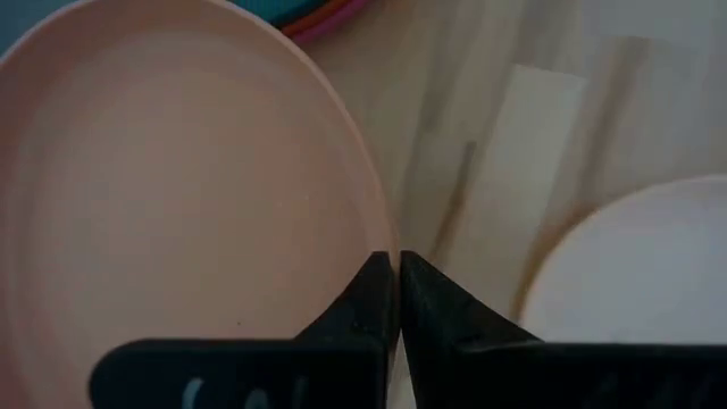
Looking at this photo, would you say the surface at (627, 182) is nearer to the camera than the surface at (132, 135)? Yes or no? No
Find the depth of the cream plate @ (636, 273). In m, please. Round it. 0.20 meters
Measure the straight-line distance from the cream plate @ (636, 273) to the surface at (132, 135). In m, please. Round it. 0.25 meters
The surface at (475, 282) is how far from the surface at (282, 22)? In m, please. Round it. 0.19 meters
